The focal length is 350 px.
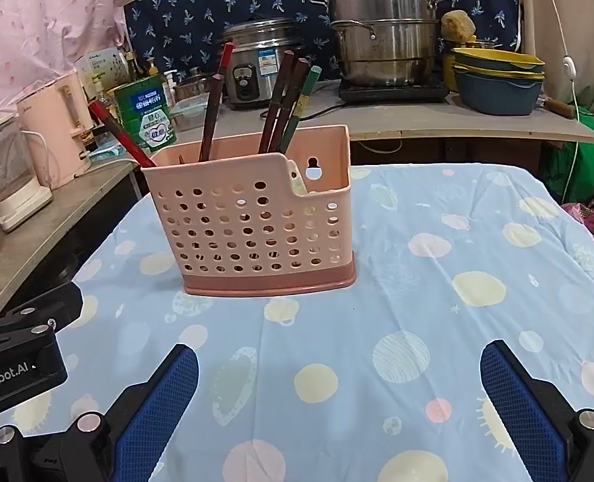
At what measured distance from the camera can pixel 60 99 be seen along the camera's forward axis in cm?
63.0

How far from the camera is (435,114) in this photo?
2.358 feet

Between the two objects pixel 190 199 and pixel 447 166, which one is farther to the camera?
pixel 447 166

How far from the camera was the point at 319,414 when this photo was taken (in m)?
0.234

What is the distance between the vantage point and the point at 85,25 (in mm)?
887

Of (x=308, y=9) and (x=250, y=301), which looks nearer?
(x=250, y=301)

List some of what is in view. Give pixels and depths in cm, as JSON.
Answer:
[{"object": "pink perforated utensil holder", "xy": [254, 220], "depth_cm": 30.5}]

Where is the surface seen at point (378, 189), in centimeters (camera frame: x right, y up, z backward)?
(11.8, 7.5, -49.8)

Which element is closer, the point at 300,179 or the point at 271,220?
the point at 271,220

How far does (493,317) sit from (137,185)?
80.0 centimetres

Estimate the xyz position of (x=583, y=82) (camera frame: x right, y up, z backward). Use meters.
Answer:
(0.967, 0.571, -0.818)

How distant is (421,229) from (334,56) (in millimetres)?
963

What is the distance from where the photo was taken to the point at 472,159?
0.746m

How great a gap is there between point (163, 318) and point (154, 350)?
0.043 metres

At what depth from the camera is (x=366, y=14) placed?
0.699m

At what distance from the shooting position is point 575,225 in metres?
0.354

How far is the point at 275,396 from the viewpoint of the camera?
0.252 metres

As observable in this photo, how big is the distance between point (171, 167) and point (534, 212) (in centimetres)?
43.9
